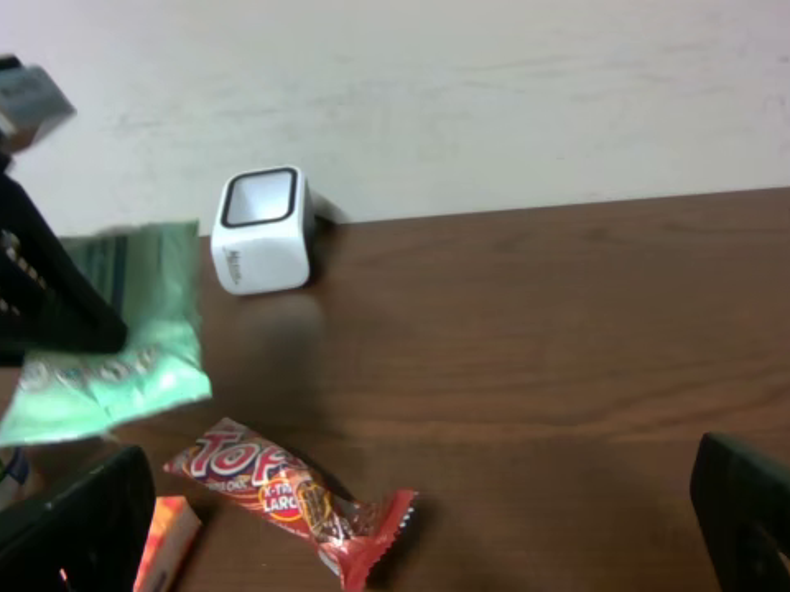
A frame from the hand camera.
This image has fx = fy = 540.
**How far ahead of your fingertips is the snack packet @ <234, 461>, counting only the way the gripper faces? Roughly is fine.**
15 cm

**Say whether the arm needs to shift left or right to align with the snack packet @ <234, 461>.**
left

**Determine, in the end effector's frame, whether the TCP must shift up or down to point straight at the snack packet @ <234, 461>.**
down

